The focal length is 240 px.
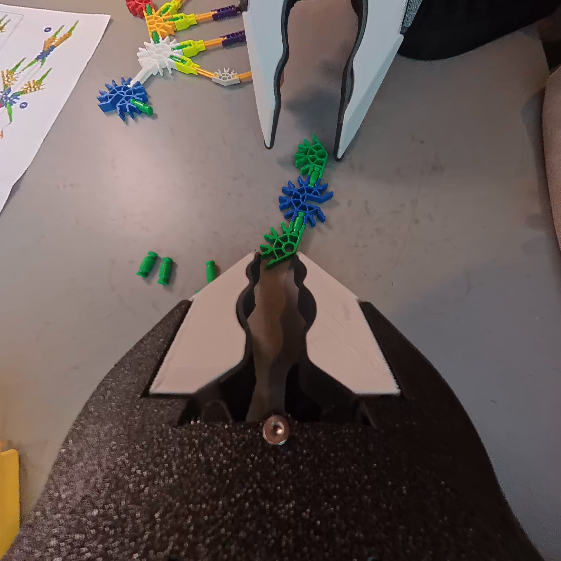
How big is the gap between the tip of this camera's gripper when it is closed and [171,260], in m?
0.071

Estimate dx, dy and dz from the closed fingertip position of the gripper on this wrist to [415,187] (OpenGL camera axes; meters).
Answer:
(0.097, 0.052, -0.016)

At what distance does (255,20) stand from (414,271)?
16.7cm

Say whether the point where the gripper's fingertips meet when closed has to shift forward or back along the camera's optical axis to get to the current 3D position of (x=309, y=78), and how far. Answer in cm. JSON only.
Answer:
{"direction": "forward", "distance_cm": 4.5}

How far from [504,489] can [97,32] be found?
0.447 metres

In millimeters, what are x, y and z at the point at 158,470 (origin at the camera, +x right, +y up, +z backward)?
(-24, -37, -46)

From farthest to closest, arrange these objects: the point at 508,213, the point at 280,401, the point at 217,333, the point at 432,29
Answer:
the point at 432,29, the point at 508,213, the point at 280,401, the point at 217,333

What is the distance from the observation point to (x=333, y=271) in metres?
0.154

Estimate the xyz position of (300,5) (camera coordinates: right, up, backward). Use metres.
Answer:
(0.019, 0.258, -0.221)

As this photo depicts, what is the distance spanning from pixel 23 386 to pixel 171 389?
144mm

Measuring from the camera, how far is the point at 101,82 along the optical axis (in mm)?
200

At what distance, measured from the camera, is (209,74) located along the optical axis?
0.195m

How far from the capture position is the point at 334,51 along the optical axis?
0.205 metres

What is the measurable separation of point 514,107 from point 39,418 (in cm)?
38.7

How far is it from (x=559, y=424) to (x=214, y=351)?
0.188 m

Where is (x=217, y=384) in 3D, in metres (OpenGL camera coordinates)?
(-0.017, -0.029, -0.065)

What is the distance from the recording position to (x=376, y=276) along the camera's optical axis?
15.2cm

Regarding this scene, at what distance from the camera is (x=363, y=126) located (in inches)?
7.22

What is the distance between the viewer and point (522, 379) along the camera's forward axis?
133 millimetres

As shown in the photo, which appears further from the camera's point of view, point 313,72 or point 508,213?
point 313,72

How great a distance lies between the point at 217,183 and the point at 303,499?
0.583ft

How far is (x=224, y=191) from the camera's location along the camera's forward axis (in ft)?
0.559

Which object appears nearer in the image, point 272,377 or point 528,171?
point 272,377

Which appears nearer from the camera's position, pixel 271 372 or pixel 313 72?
pixel 271 372

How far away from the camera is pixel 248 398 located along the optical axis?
0.133 metres

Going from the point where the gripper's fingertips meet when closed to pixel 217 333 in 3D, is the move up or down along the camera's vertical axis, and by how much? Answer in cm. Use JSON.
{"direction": "down", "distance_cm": 3.3}

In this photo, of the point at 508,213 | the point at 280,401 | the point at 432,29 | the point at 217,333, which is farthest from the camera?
the point at 432,29
